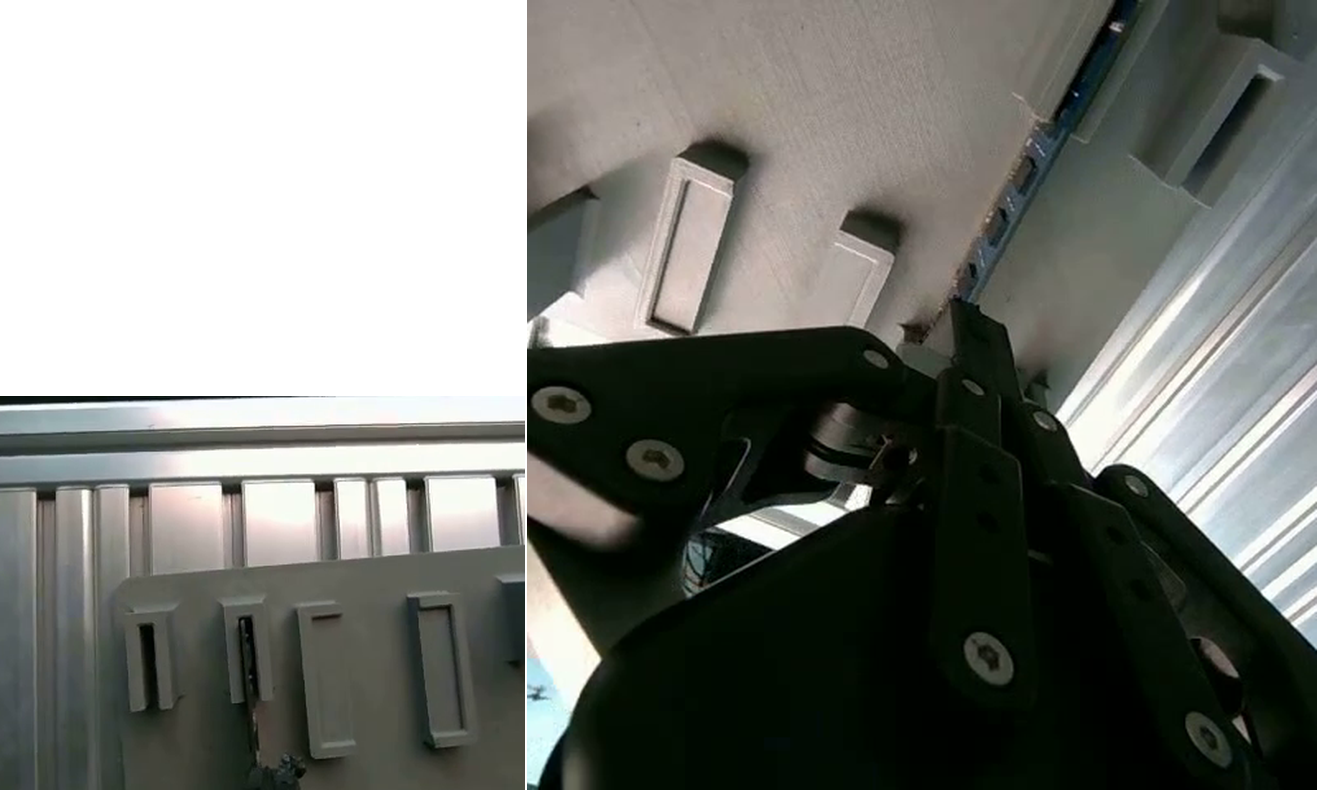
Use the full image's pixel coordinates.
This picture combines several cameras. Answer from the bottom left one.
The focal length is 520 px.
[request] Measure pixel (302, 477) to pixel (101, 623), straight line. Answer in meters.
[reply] Roughly 0.104 m in a straight line.
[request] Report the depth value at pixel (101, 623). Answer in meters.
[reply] Depth: 0.209 m.
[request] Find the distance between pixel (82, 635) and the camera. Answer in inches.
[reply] That's 8.2 in.
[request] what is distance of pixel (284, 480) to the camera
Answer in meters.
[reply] 0.218 m.
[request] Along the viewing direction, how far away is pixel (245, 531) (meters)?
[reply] The depth is 0.215 m.
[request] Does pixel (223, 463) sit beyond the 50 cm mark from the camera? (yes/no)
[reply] No
